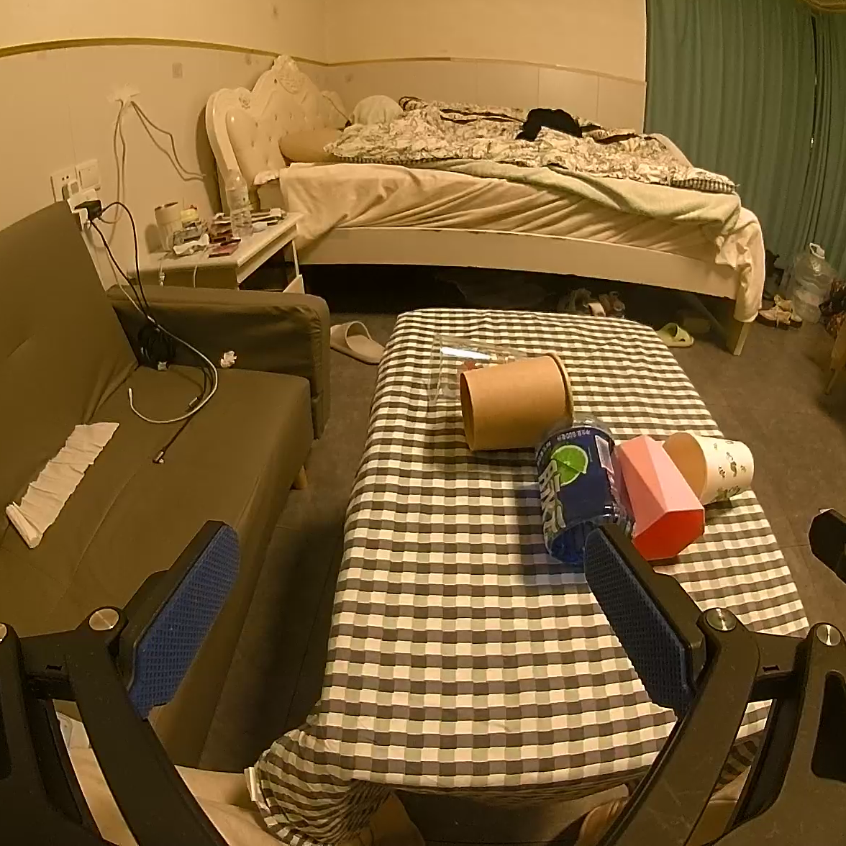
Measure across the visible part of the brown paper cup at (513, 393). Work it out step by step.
Physical size: about 7.5 cm
Edge pixels: (507, 362), (525, 446)
Apparent size = sqrt((525 - 507)^2 + (446 - 362)^2) = 86 px
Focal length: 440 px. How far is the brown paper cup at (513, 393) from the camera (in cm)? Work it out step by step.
Depth = focal length * physical size / apparent size = 440 * 7.5 / 86 = 38.4 cm
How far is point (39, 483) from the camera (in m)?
0.61
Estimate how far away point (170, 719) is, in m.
0.37
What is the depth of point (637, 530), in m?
0.29
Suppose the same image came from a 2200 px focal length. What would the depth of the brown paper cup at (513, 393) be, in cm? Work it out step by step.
Depth = focal length * physical size / apparent size = 2200 * 7.5 / 86 = 191.9 cm
